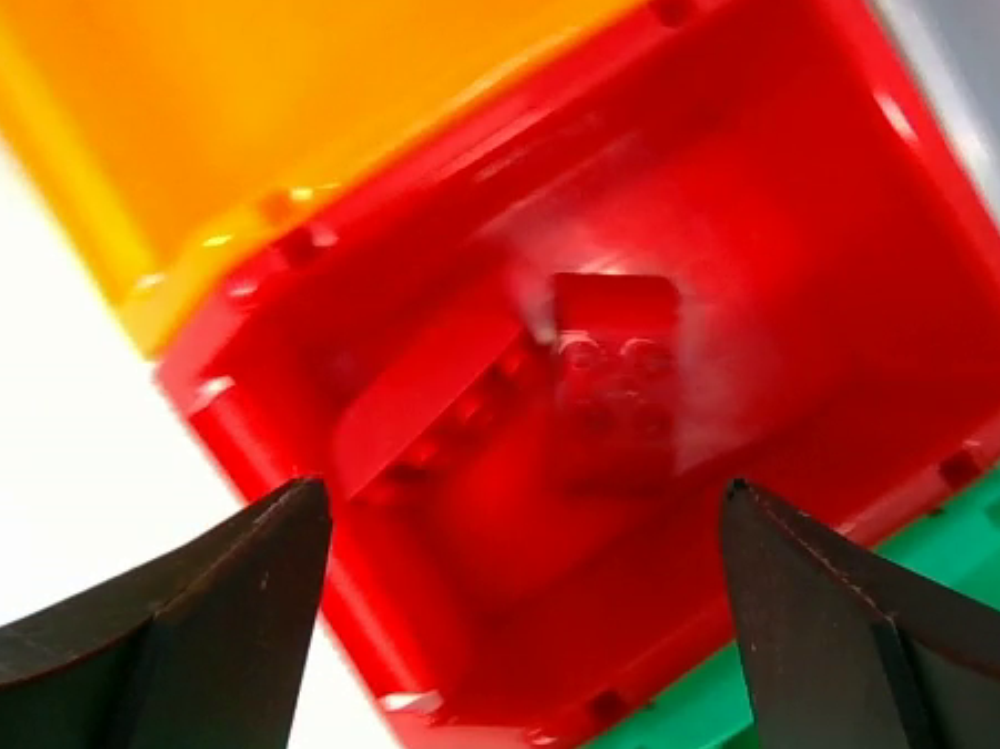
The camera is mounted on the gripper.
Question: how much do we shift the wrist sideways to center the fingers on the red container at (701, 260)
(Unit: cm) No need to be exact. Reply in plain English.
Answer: Compared with the fingertips, the red container at (701, 260) sits off to the side by 5 cm right.

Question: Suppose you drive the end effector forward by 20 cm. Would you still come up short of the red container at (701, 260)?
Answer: No.

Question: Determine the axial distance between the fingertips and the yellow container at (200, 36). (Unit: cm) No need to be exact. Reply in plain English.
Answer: Depth-wise, along the approach, the yellow container at (200, 36) lies in front of the fingers by 15 cm.

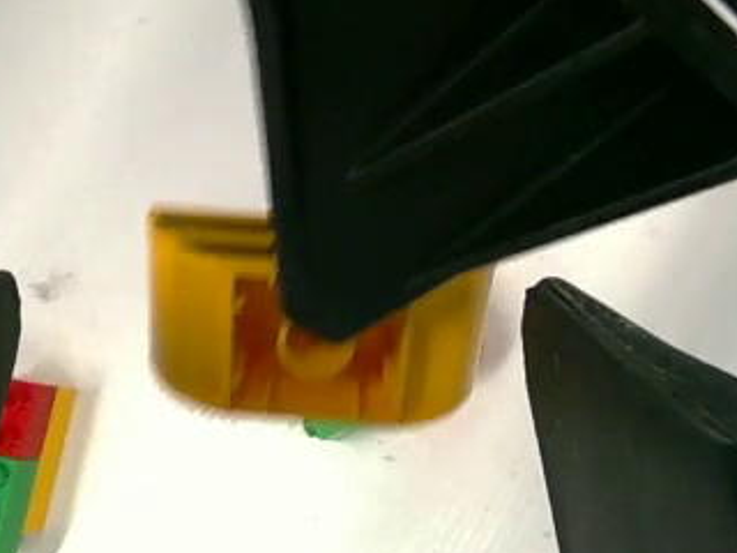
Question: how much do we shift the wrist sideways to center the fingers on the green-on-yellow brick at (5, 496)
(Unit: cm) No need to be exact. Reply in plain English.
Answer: Compared with the fingertips, the green-on-yellow brick at (5, 496) sits off to the side by 11 cm left.

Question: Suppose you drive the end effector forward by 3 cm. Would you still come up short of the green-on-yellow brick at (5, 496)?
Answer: Yes.

